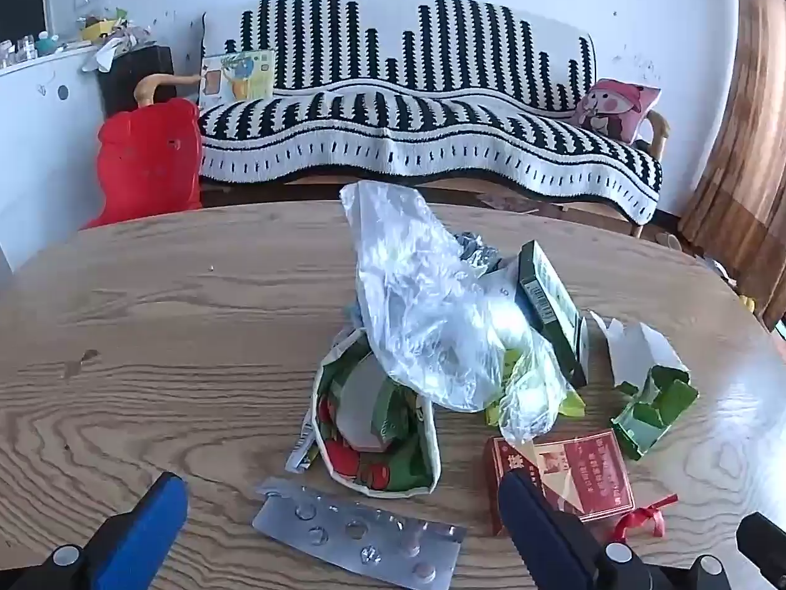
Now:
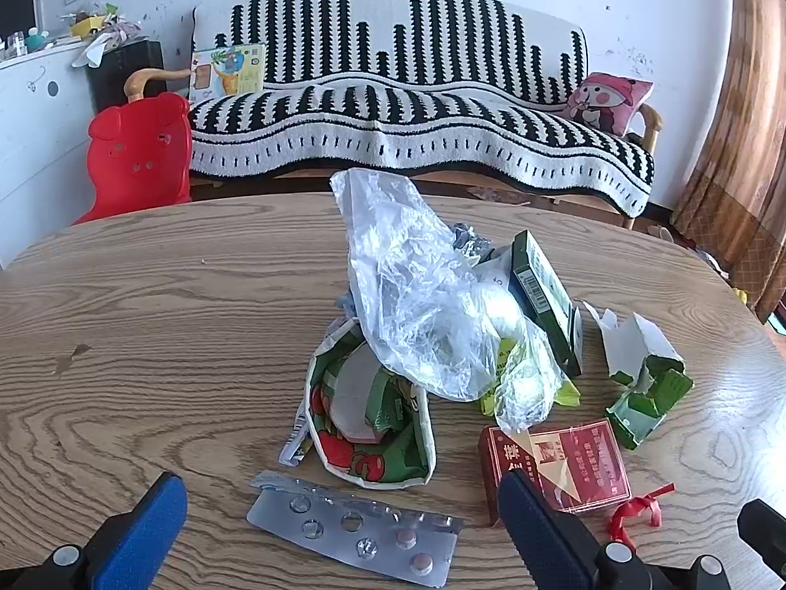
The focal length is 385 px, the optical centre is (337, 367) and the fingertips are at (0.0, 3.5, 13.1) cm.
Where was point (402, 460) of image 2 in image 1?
[407, 469]
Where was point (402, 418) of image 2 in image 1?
[407, 427]
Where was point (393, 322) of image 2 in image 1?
[399, 333]
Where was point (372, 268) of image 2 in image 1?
[379, 280]
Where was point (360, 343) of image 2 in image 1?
[367, 353]
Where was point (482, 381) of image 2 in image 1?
[487, 392]
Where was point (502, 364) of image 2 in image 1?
[507, 374]
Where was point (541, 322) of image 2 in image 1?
[547, 333]
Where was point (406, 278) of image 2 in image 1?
[412, 290]
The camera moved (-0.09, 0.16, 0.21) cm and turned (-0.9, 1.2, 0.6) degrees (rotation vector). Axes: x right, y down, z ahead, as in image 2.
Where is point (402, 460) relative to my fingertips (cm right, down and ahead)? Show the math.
Match in image 1: (407, 469)
Lens distortion: small
Corrected for the turn = (407, 469) rotated by (0.9, -1.2, -0.6) degrees = (399, 462)
Parallax in x = 399 − 402 = -3 px, too small to triangulate
Depth by eye ≈ 19.9 cm
Right of the camera ≈ 3.5 cm
Down from the camera ≈ 5.0 cm
From the fingertips = (right, down, depth) − fingertips = (3.5, 5.0, 19.9) − (0.0, 3.5, 13.1) = (3.5, 1.5, 6.8) cm
Between the fingers? no
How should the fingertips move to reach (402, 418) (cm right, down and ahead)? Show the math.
Match in image 1: (407, 427)
Lens distortion: small
Corrected for the turn = (407, 427) rotated by (0.9, -1.2, -0.6) degrees = (399, 420)
Parallax in x = 399 − 402 = -3 px, too small to triangulate
Depth by eye ≈ 19.3 cm
Right of the camera = (x − centre x) × depth ÷ focal length = (402 − 337) × 19.3 ÷ 385 = 3.3 cm
Down from the camera = (y − centre y) × depth ÷ focal length = (418 − 367) × 19.3 ÷ 385 = 2.6 cm
From the fingertips = (right, down, depth) − fingertips = (3.3, 2.6, 19.3) − (0.0, 3.5, 13.1) = (3.3, -0.9, 6.2) cm
Between the fingers? no
